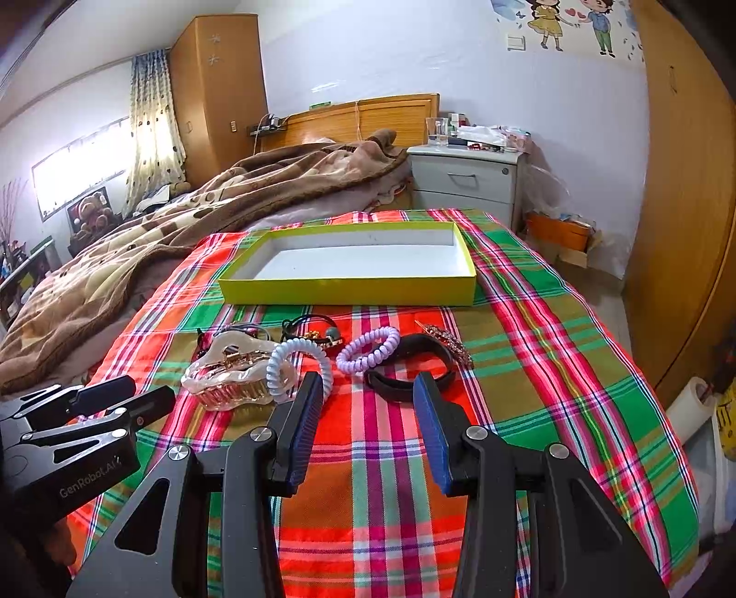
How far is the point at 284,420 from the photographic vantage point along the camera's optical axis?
0.09m

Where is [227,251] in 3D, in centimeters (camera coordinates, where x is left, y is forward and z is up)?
(23.6, 43.7, 9.8)

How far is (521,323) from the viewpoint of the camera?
9.38 inches

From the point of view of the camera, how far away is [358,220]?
461mm

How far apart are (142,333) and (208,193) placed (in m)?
1.02

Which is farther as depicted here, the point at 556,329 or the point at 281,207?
the point at 281,207

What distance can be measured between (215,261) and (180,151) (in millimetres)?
2450

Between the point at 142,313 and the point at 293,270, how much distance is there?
23.8cm

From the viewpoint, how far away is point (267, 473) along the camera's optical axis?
0.214 ft

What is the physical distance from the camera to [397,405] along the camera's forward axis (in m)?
0.19

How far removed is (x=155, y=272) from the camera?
0.51m

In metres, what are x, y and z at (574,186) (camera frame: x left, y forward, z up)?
(-0.959, 0.946, 0.565)

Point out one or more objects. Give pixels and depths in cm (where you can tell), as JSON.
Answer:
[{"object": "jewelled clip", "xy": [448, 343], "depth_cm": 21.5}, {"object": "lilac coil tie", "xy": [368, 349]}, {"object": "empty yellow-green box", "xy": [349, 290], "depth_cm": 27.3}, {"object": "black band", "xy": [409, 368]}, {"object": "grey nightstand", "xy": [465, 180], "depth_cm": 86.3}, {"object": "pale blue coil tie", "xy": [299, 363]}]

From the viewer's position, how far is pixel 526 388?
0.599 feet

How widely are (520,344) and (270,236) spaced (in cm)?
36.8

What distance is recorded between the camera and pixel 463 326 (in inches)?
9.64

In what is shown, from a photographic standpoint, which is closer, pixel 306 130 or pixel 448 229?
pixel 448 229

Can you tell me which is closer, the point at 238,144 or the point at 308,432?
the point at 308,432
